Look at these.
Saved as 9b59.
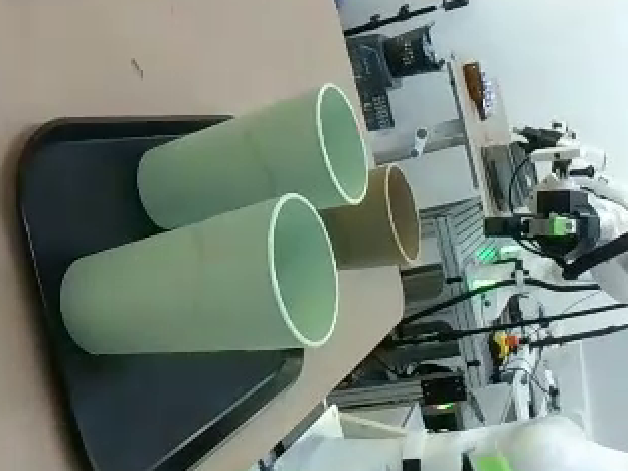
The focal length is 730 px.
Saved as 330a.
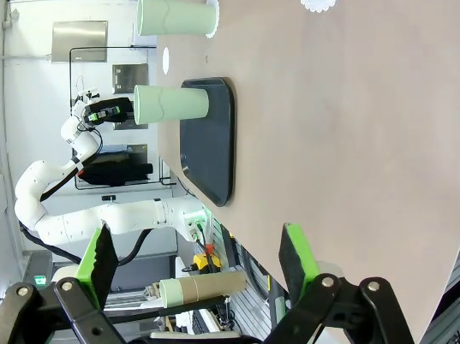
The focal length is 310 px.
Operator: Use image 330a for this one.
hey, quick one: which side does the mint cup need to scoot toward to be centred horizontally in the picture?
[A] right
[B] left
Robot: [A] right
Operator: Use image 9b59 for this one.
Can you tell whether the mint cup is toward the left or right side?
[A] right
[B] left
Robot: [B] left
